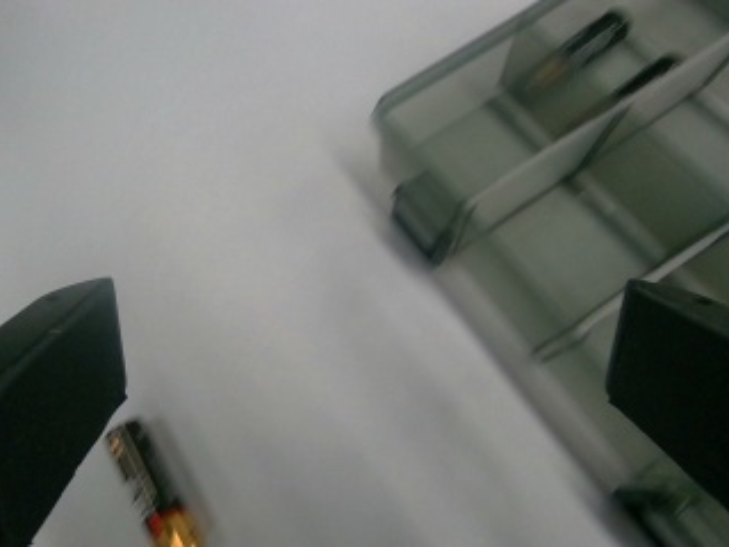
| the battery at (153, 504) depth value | 16cm |
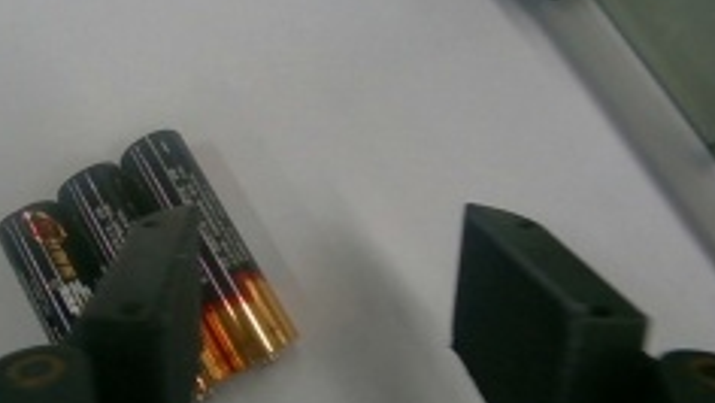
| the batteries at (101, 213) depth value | 12cm |
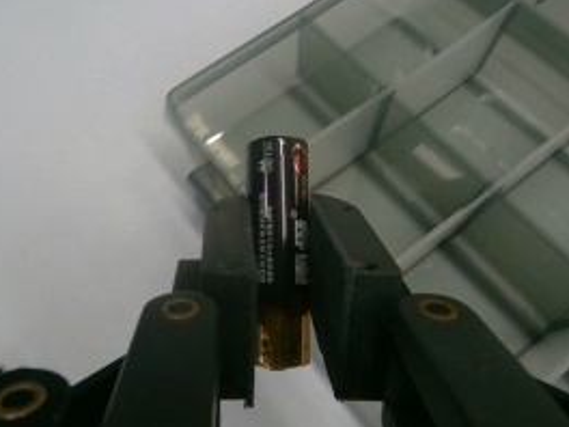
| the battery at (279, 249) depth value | 9cm |
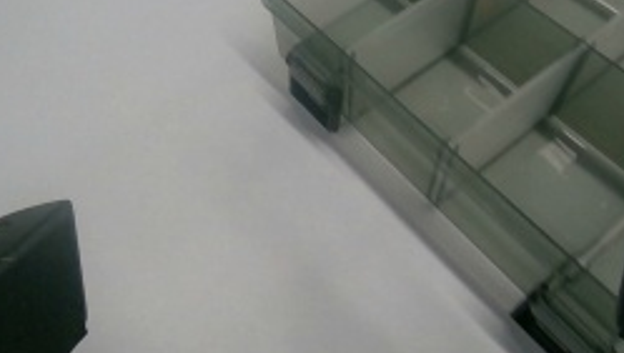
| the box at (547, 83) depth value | 18cm |
